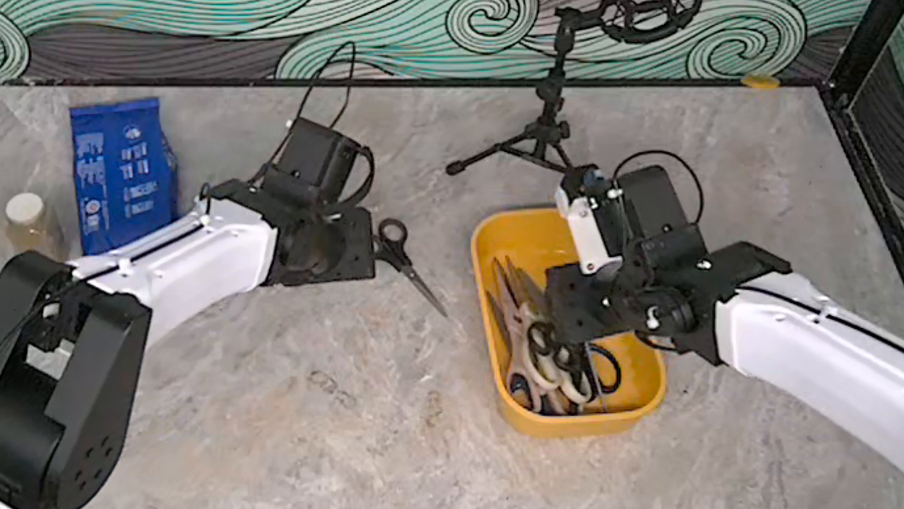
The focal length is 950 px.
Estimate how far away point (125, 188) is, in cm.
108.0
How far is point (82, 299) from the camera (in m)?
0.56
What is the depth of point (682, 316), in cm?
64.8
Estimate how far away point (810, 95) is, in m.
1.22
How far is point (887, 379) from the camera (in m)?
0.52
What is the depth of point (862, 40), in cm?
121.0
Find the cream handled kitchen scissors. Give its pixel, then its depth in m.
(513, 322), 0.989 m
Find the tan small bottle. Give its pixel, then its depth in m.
(22, 213), 0.975 m
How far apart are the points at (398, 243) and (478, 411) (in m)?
0.22
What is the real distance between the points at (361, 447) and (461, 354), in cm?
14.8
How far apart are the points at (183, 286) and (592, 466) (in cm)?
49.9
